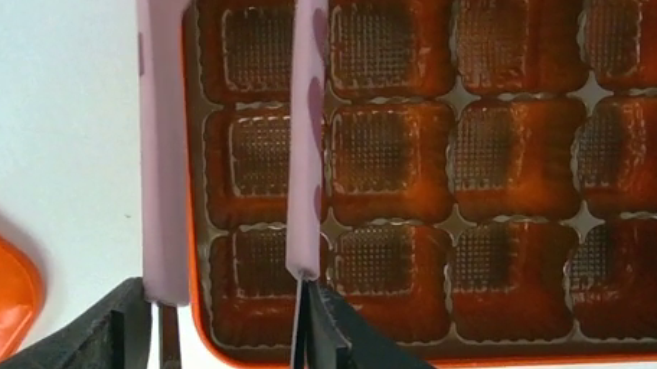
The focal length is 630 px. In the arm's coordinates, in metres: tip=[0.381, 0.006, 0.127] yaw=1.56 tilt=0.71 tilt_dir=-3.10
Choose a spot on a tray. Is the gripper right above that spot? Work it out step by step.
Tray: pixel (552, 2)
Going straight down, the gripper lands at: (248, 236)
Offset right in the image ≈ 0.101 m
Offset up in the image ≈ 0.079 m
Image right, in the arm's axes = (cos(yaw), sin(yaw)) = (cos(1.56), sin(1.56)) = (0.011, 1.000)
Image up, in the arm's axes = (-sin(yaw), cos(yaw)) = (-1.000, 0.011)
Move = offset right · image right + offset up · image up = 0.101 · (0.011, 1.000) + 0.079 · (-1.000, 0.011) = (-0.078, 0.102) m
Goal = tip + move = (0.381, 0.006) + (-0.078, 0.102) = (0.303, 0.108) m
Distance to move = √((-0.078)² + 0.102²) = 0.128 m
Lined up (within 0.02 m)? 0.128 ≥ 0.02, so no
